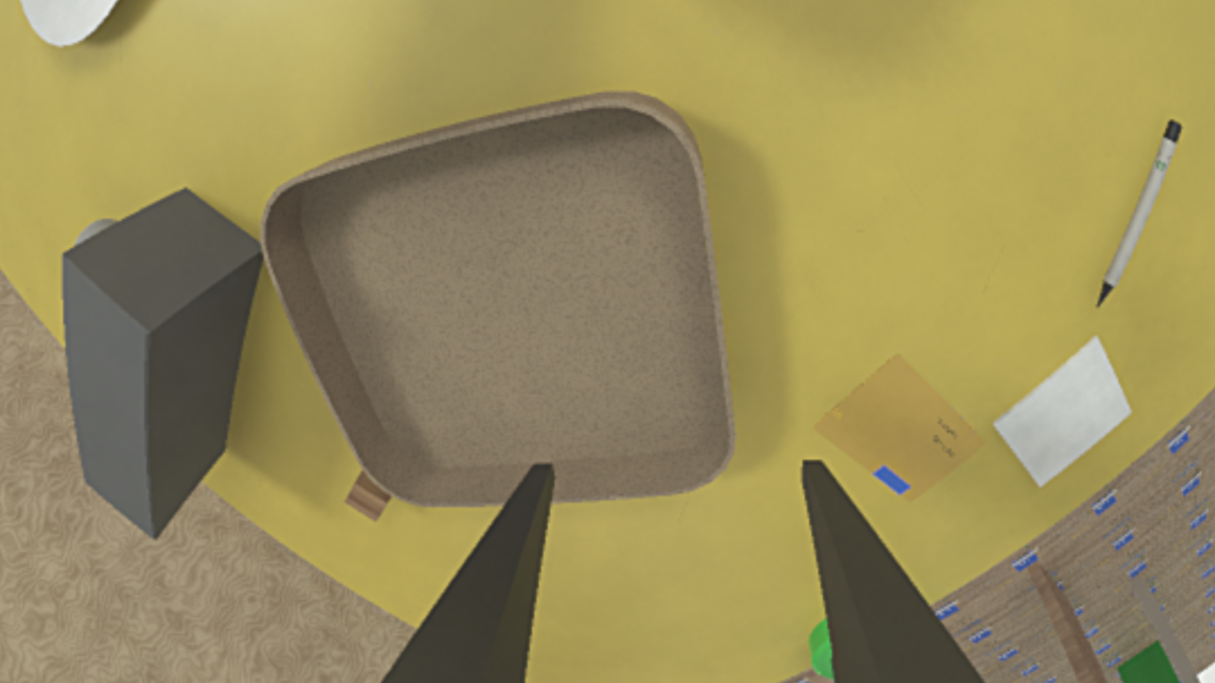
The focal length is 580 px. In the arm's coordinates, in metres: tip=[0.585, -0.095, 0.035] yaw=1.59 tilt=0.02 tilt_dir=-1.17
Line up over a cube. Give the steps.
Cube: pixel (368, 497)
Where the gripper would land: (680, 291)
Error right in the picture ≈ -0.167 m
Error up in the picture ≈ -0.108 m
Picture right, in the arm's axes = (cos(yaw), sin(yaw)) = (cos(1.59), sin(1.59)) = (-0.019, 1.000)
Picture up, in the arm's axes = (-sin(yaw), cos(yaw)) = (-1.000, -0.019)
Move = error right × picture right + error up × picture up = -0.167 × (-0.019, 1.000) + (-0.108) × (-1.000, -0.019) = (0.111, -0.165) m
Goal = tip + move = (0.585, -0.095) + (0.111, -0.165) = (0.696, -0.260) m
Distance to move = √(0.111² + (-0.165)²) = 0.199 m
Lined up to begin with (within 0.02 m)? 0.199 ≥ 0.02, so no
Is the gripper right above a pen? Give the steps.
Pen: pixel (1141, 208)
Where the gripper would land: (680, 291)
Error right in the picture ≈ 0.213 m
Error up in the picture ≈ 0.047 m
Picture right, in the arm's axes = (cos(yaw), sin(yaw)) = (cos(1.59), sin(1.59)) = (-0.019, 1.000)
Picture up, in the arm's axes = (-sin(yaw), cos(yaw)) = (-1.000, -0.019)
Move = error right × picture right + error up × picture up = 0.213 × (-0.019, 1.000) + 0.047 × (-1.000, -0.019) = (-0.051, 0.212) m
Goal = tip + move = (0.585, -0.095) + (-0.051, 0.212) = (0.534, 0.117) m
Distance to move = √((-0.051)² + 0.212²) = 0.218 m
Lined up (within 0.02 m)? 0.218 ≥ 0.02, so no
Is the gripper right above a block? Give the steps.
Block: pixel (156, 350)
Where the gripper would land: (680, 291)
Error right in the picture ≈ -0.201 m
Error up in the picture ≈ 0.017 m (measured parallel to the ground, though from here the point appears below the landing spot)
Picture right, in the arm's axes = (cos(yaw), sin(yaw)) = (cos(1.59), sin(1.59)) = (-0.019, 1.000)
Picture up, in the arm's axes = (-sin(yaw), cos(yaw)) = (-1.000, -0.019)
Move = error right × picture right + error up × picture up = -0.201 × (-0.019, 1.000) + 0.017 × (-1.000, -0.019) = (-0.013, -0.201) m
Goal = tip + move = (0.585, -0.095) + (-0.013, -0.201) = (0.572, -0.296) m
Distance to move = √((-0.013)² + (-0.201)²) = 0.201 m
Lined up (within 0.02 m)? 0.201 ≥ 0.02, so no
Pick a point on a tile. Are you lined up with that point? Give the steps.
Tile: pixel (1065, 413)
Where the gripper would land: (680, 291)
Error right in the picture ≈ 0.207 m
Error up in the picture ≈ -0.070 m
Picture right, in the arm's axes = (cos(yaw), sin(yaw)) = (cos(1.59), sin(1.59)) = (-0.019, 1.000)
Picture up, in the arm's axes = (-sin(yaw), cos(yaw)) = (-1.000, -0.019)
Move = error right × picture right + error up × picture up = 0.207 × (-0.019, 1.000) + (-0.070) × (-1.000, -0.019) = (0.066, 0.208) m
Goal = tip + move = (0.585, -0.095) + (0.066, 0.208) = (0.651, 0.113) m
Distance to move = √(0.066² + 0.208²) = 0.218 m
Lined up (within 0.02 m)? 0.218 ≥ 0.02, so no
